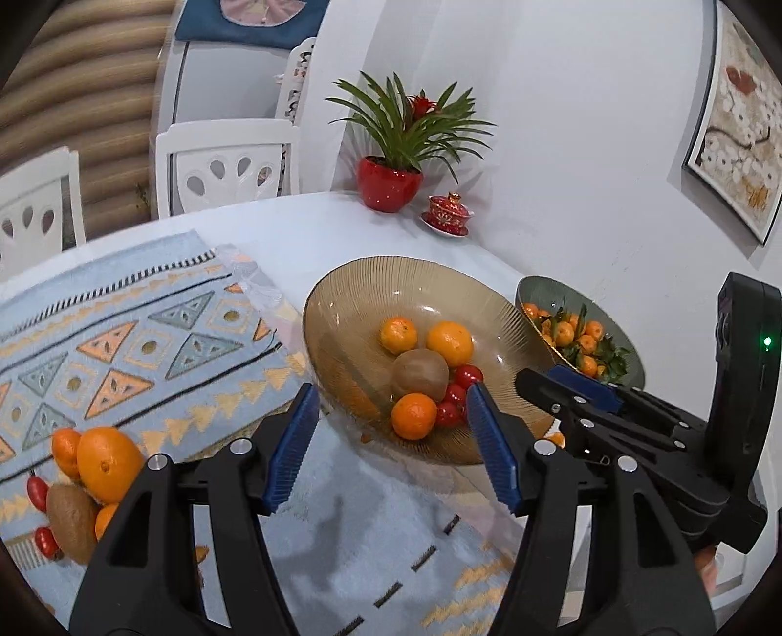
Moving the patterned cloth at (x=166, y=354) over to the orange at (x=414, y=416) requires a horizontal shift in the frame to the right.
The horizontal direction the patterned cloth at (x=166, y=354) must move in the image to reach the kiwi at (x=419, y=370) is right.
